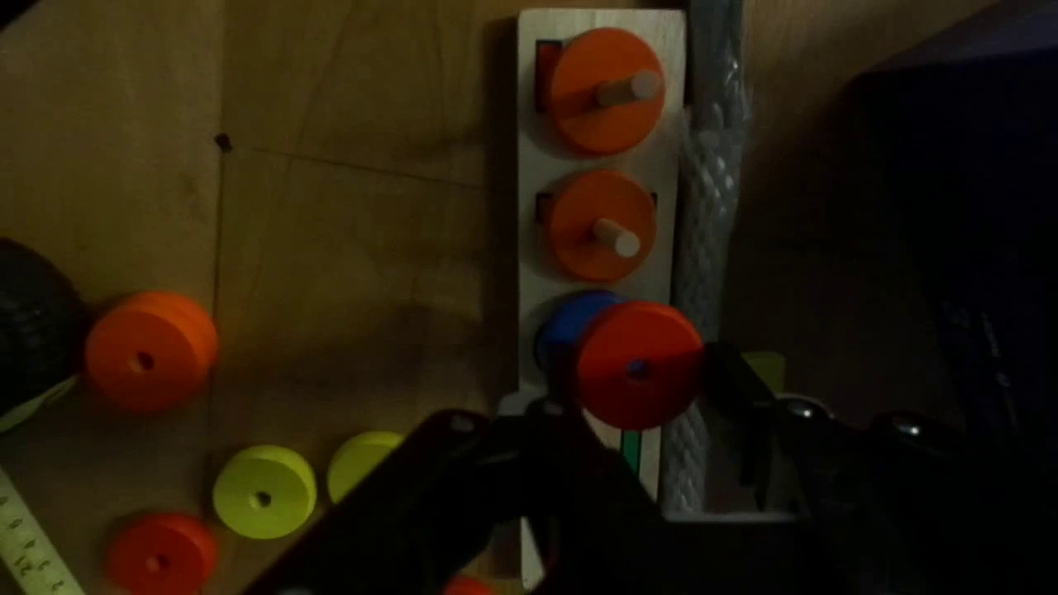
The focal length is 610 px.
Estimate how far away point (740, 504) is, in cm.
25.2
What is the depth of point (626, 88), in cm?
16.6
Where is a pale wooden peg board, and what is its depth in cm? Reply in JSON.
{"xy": [648, 162], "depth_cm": 19.6}
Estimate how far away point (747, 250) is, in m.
0.221
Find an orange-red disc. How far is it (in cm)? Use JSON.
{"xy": [163, 550], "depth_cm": 22.7}
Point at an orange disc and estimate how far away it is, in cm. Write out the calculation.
Position in the image: (640, 349)
Endpoints: (634, 429), (643, 302)
Span in the image = sqrt((643 - 634)^2 + (429 - 302)^2) = 127 px
Actual span: about 3.6 cm
Distance from the camera = focal length * actual span / span in the image = 610 * 3.6 / 127 = 17.3 cm
